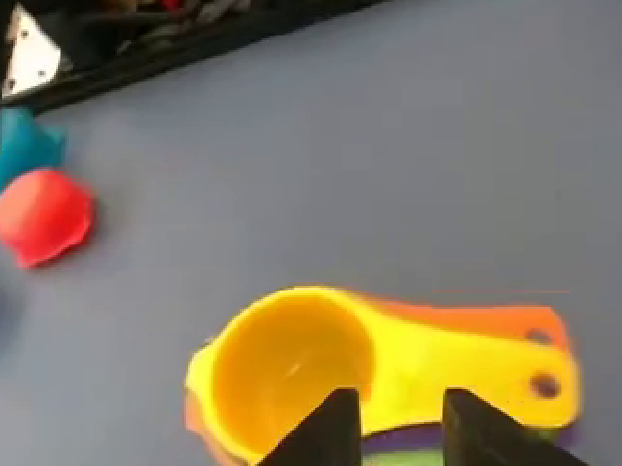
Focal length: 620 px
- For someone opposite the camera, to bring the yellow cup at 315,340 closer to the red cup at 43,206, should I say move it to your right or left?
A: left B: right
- B
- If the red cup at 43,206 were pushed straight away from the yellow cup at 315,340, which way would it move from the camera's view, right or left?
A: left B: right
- A
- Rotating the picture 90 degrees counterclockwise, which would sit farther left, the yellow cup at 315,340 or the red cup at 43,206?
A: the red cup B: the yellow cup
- A
